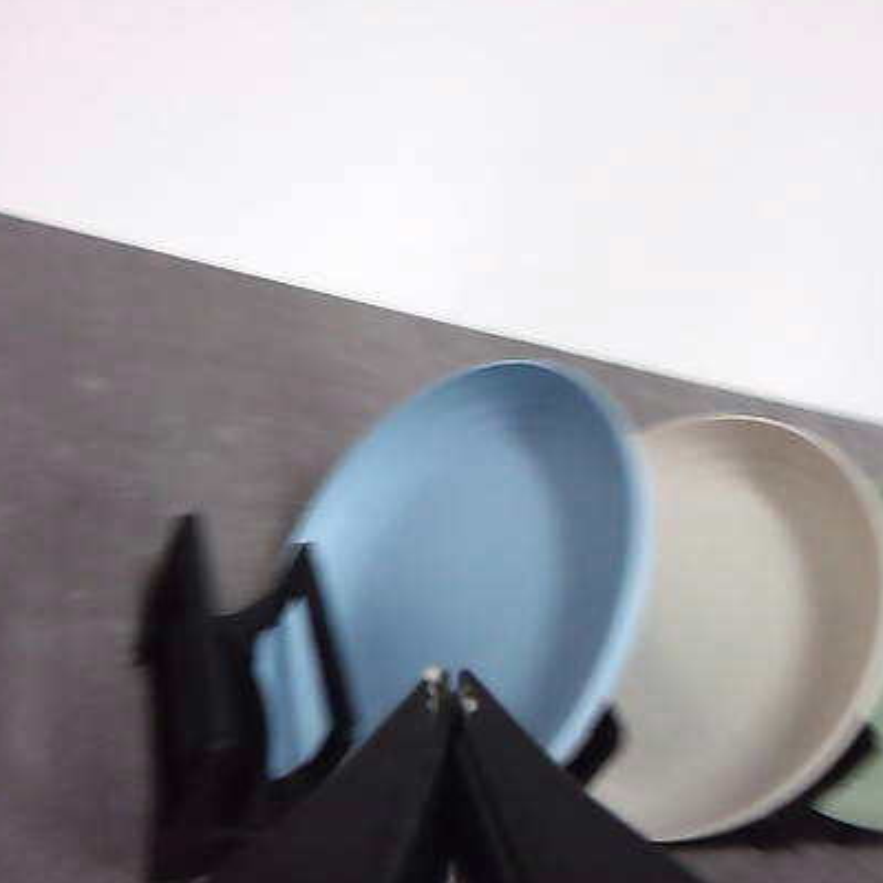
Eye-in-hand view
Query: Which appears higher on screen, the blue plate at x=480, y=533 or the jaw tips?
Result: the blue plate at x=480, y=533
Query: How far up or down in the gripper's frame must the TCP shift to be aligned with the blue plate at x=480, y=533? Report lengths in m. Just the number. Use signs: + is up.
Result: -0.090
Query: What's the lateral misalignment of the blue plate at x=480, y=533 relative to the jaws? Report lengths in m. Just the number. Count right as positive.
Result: 0.013
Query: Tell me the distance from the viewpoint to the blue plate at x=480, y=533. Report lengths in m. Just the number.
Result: 0.428
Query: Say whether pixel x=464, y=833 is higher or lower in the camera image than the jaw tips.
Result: lower
